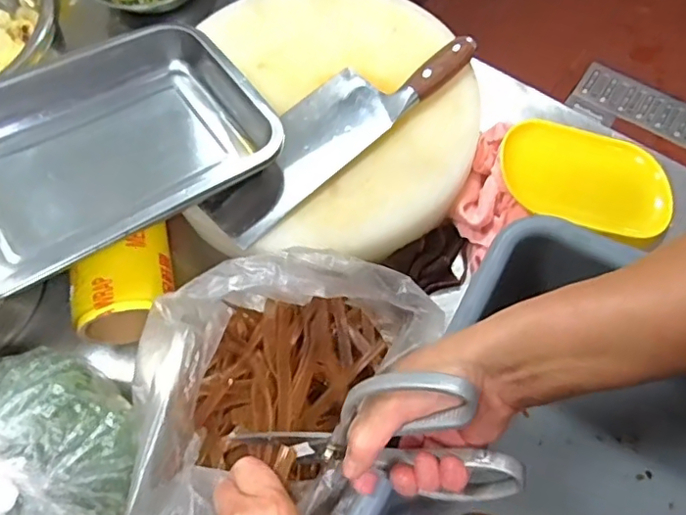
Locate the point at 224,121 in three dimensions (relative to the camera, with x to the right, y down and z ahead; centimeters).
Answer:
(-12.2, -14.2, 58.9)

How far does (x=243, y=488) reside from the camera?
380 millimetres

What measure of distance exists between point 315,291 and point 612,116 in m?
1.59

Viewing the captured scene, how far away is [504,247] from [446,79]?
239mm

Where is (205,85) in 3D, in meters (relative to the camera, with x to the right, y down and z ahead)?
(-0.145, -0.183, 0.598)

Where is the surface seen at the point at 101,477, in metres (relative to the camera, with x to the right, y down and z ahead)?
(-0.180, 0.164, 0.442)

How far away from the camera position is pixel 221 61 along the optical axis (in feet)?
1.86

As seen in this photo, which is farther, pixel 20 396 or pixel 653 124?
pixel 653 124

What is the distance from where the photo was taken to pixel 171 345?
46.2cm

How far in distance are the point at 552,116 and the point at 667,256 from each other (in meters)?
0.42

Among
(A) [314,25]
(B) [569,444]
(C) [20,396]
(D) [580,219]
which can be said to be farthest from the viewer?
(A) [314,25]

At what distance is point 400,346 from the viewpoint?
47.0cm

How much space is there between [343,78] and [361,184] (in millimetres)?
126

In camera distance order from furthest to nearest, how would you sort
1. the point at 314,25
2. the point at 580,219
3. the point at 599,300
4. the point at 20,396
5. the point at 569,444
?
the point at 314,25 > the point at 580,219 > the point at 569,444 > the point at 20,396 > the point at 599,300

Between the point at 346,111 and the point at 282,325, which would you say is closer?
the point at 282,325

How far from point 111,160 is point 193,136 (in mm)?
86

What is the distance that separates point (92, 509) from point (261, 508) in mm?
161

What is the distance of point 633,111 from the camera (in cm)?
171.1

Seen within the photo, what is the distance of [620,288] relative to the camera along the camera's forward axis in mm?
317

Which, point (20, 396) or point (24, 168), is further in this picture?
point (24, 168)

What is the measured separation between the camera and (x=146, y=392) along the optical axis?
0.47 m

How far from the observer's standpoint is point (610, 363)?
0.31 metres

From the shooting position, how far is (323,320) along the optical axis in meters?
0.53
